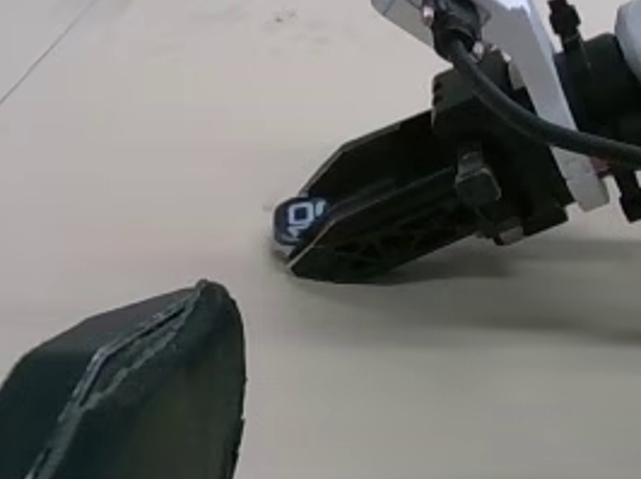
Question: Is point x=114, y=472 less than 5 cm away from where the picture was taken? Yes or no?
Answer: no

Question: Is point x=389, y=128 nearer to the camera than point x=247, y=32, or the other way round?
Answer: point x=389, y=128

Question: Estimate the camera's range to point x=237, y=398.
Answer: around 10.2 cm

Question: Between point x=319, y=261 and point x=193, y=359, which is at greater depth?
Answer: point x=319, y=261

Question: What's the range from the camera to point x=181, y=357?
Answer: around 8.4 cm

Question: Q: distance between point x=193, y=359 and point x=389, y=128?
Answer: around 28.8 cm

